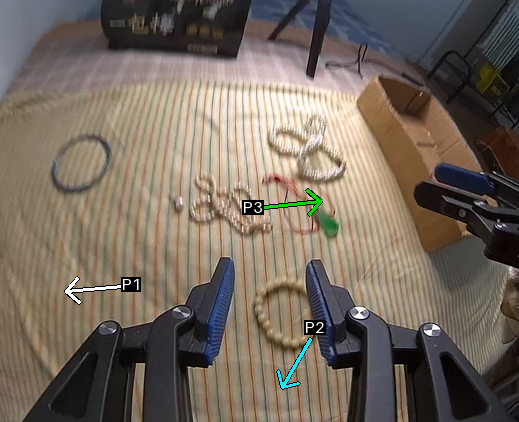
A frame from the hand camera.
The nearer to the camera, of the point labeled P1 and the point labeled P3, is the point labeled P1.
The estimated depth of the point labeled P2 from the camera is 0.17m.
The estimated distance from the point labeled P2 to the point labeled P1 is 0.20m.
